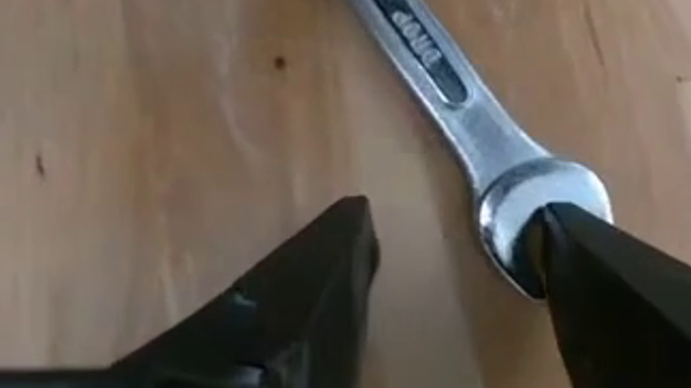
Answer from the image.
- Give me the in-plane correction for aiming the gripper at the silver wrench at pixel column 393, row 18. Answer in centimeters.
- 1.1 cm left and 3.2 cm up
- how far till the fingertips are even with the silver wrench at pixel column 393, row 18
Answer in centimeters.
- 1.6 cm
